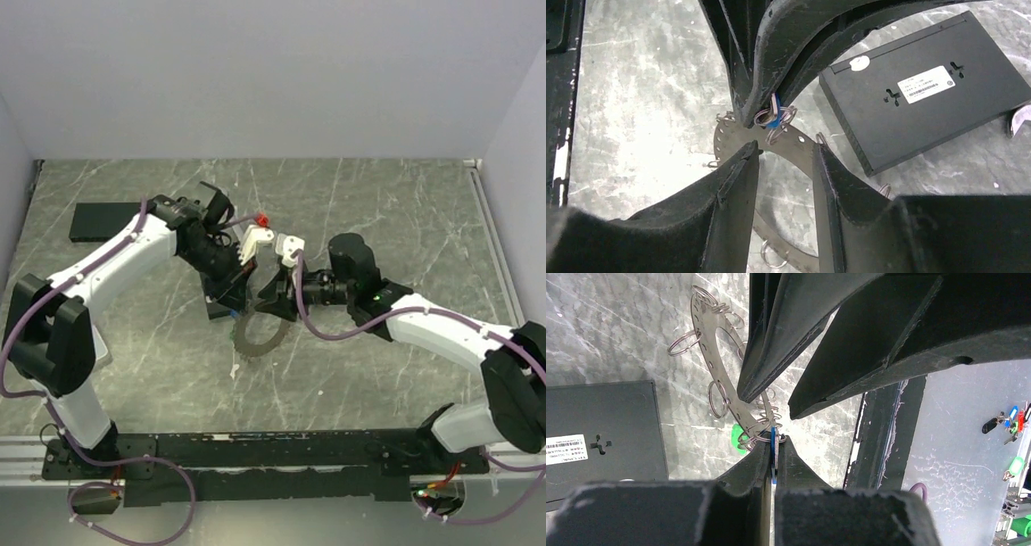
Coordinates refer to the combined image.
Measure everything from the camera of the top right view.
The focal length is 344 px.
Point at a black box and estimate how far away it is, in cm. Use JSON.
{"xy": [925, 86], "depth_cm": 29.6}
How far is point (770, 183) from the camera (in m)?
0.292
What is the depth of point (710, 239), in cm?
7.0
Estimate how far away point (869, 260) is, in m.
0.047
